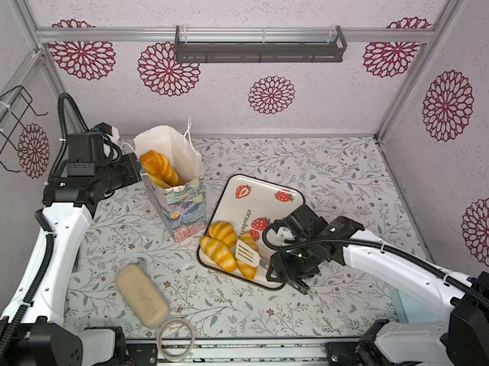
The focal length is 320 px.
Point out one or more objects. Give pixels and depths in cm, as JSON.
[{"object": "clear tape roll", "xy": [187, 353], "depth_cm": 75.7}, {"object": "croissant", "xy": [219, 253], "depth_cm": 88.1}, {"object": "beige oval bread loaf", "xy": [137, 290], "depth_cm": 83.3}]
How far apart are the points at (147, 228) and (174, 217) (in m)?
0.190
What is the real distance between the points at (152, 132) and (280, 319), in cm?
61.3
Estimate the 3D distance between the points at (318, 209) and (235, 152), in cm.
36.5
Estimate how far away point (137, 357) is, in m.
0.756
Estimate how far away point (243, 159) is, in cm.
117.8
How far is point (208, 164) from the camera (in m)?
1.159
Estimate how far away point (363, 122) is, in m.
1.248
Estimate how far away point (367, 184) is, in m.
1.099
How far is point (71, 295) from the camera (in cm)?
86.0
